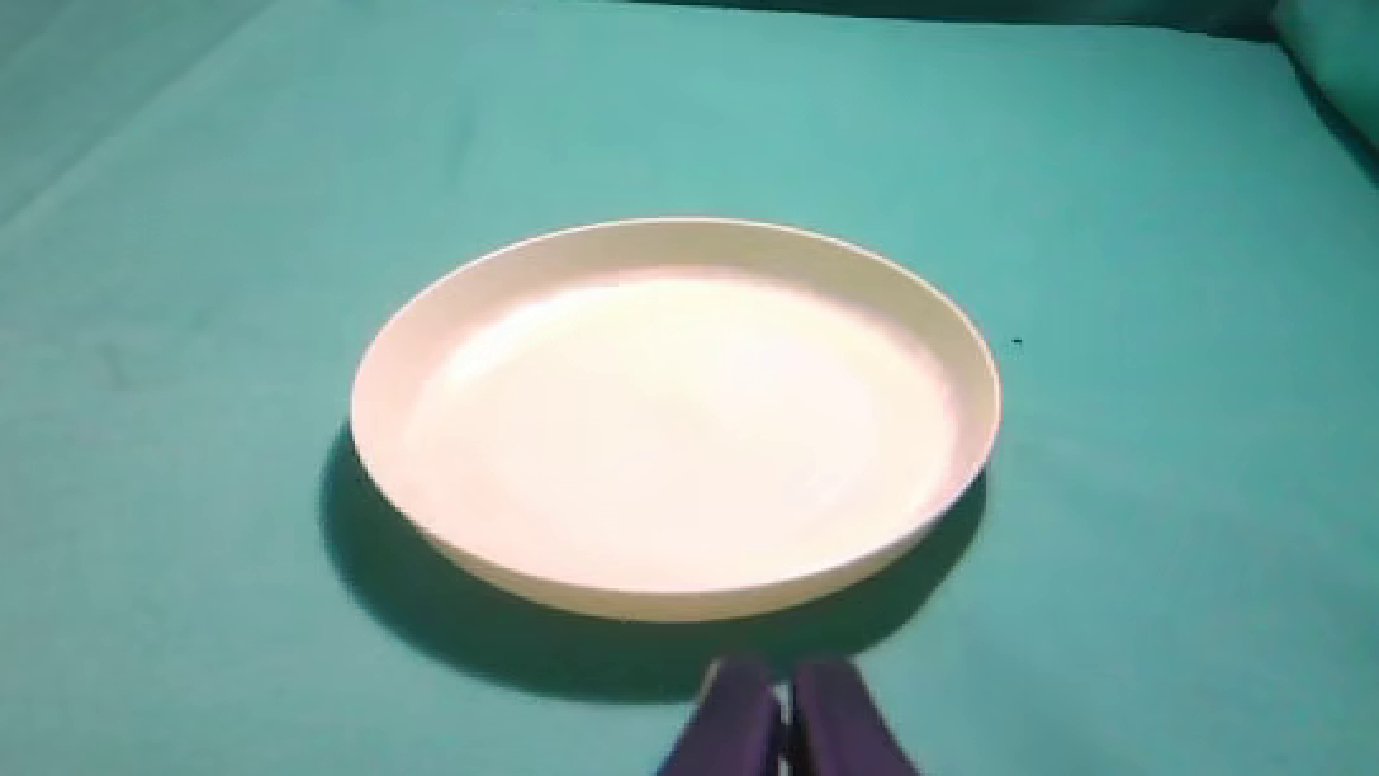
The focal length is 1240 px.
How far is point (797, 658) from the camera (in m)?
0.30
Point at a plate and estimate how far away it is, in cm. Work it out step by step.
Pixel: (675, 409)
Edge pixels: (351, 420), (1000, 420)
Size in the image = 1000 - 351 = 649 px
Real size ≈ 17.6 cm
Depth = focal length · real size / size in the image = 1240 · 17.6 / 649 = 33.6 cm
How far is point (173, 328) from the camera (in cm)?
40.0
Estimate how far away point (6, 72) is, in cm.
55.8
